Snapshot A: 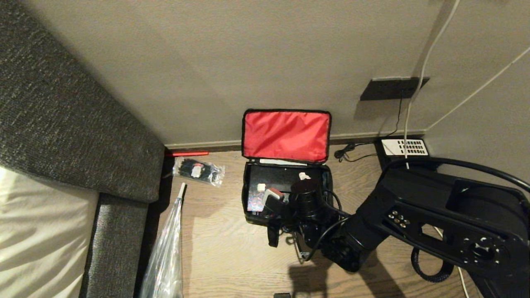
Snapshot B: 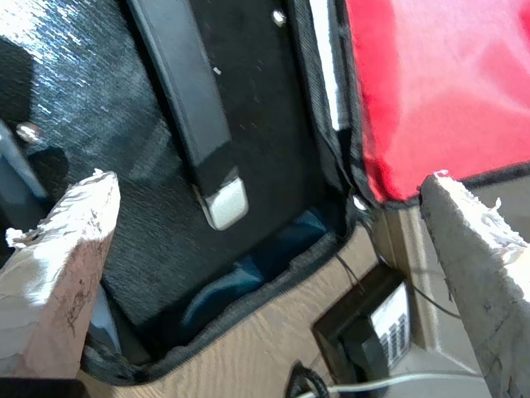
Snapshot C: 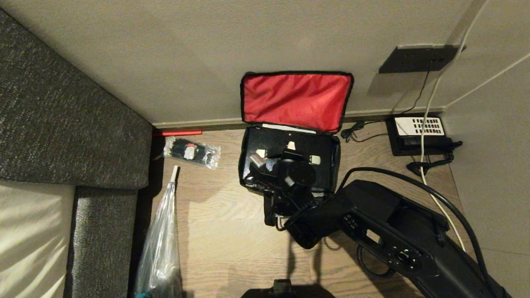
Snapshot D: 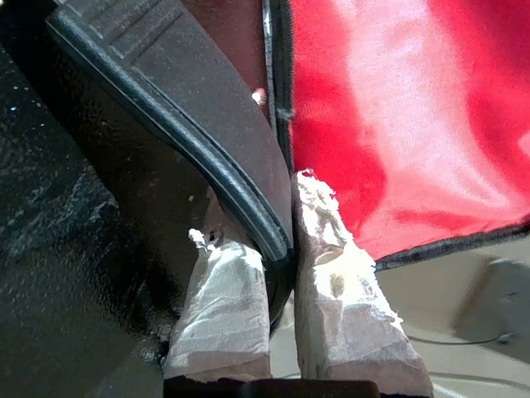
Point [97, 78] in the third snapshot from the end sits one hundred ninety millimetres from the camera.
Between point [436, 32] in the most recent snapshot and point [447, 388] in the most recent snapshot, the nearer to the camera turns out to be point [436, 32] in the most recent snapshot.
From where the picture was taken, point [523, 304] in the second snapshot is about seventy-nine millimetres away.
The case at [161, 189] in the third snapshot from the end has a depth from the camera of two hundred twenty-seven millimetres.
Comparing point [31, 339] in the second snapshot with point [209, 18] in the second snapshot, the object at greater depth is point [209, 18] in the second snapshot.
